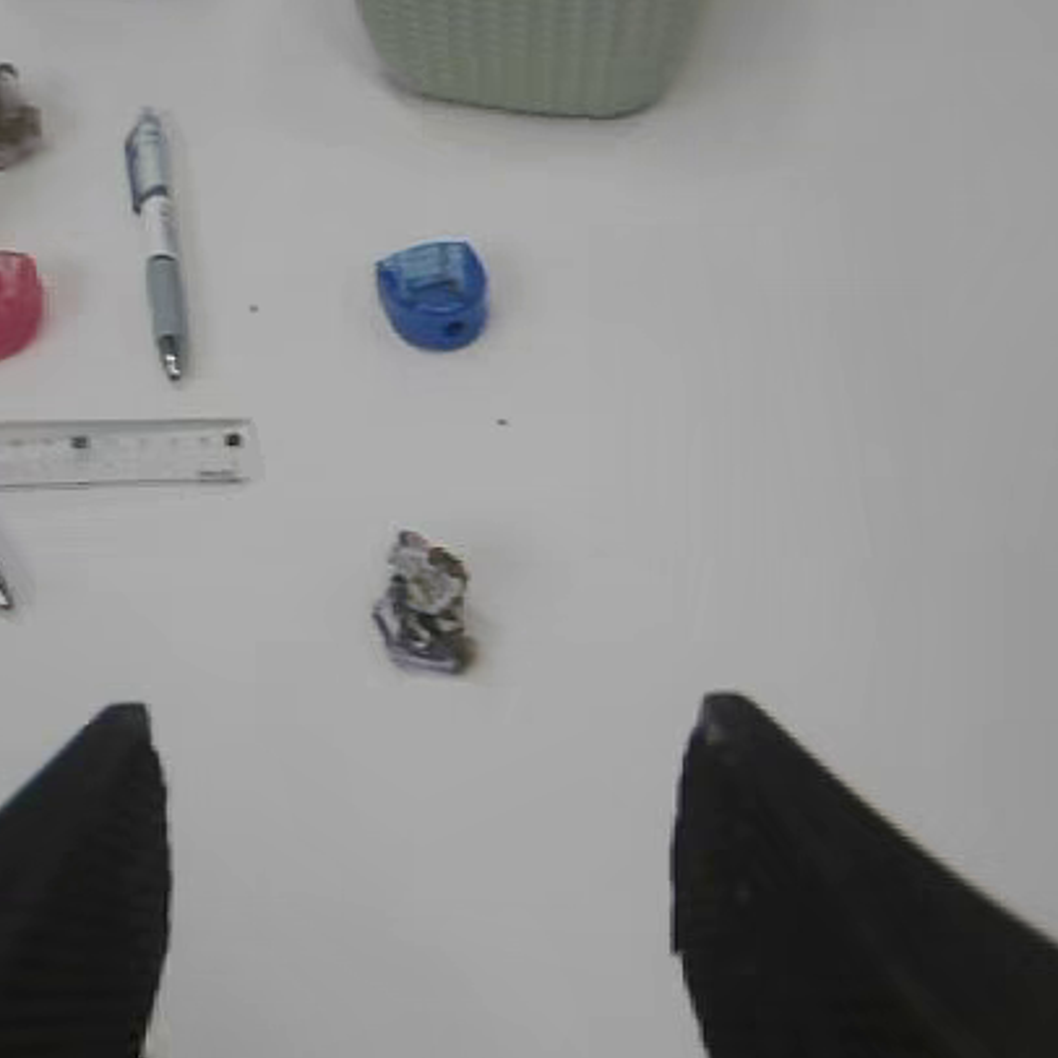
If I nudge the blue sharpener near [431, 282] away from the ruler near [37, 452], which way does it travel in the photo, right or left? Answer: right
Exchanging the ruler near [37, 452] with the blue sharpener near [431, 282], does the blue sharpener near [431, 282] travel toward the image's left or right side? Answer: left
